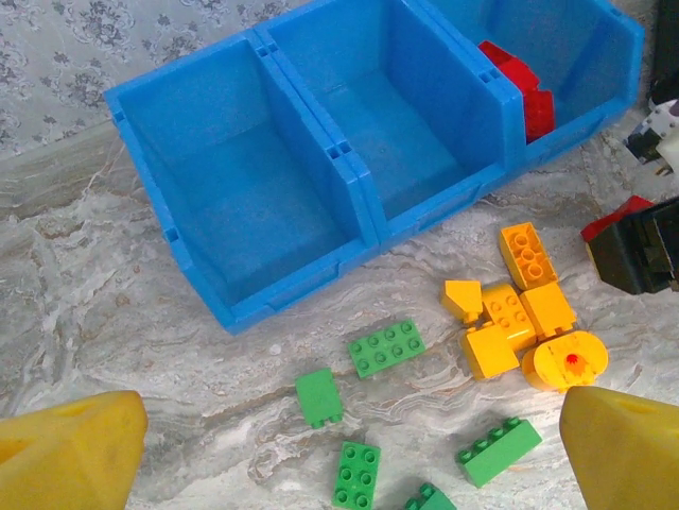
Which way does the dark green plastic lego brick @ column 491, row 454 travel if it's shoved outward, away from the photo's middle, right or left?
right
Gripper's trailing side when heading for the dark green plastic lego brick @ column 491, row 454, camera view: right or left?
left
